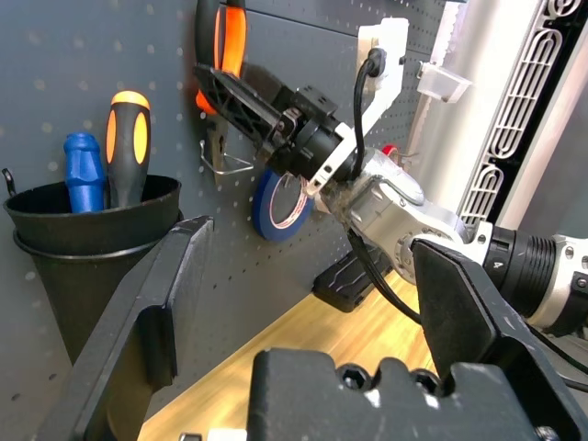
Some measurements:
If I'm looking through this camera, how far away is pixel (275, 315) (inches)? 20.7 in
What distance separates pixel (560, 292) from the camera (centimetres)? 24.8 cm
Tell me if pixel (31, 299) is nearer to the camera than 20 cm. Nope
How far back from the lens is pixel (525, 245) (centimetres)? 26.5 cm
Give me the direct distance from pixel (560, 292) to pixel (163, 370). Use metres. 0.270 m
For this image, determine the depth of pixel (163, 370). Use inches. 3.5 in
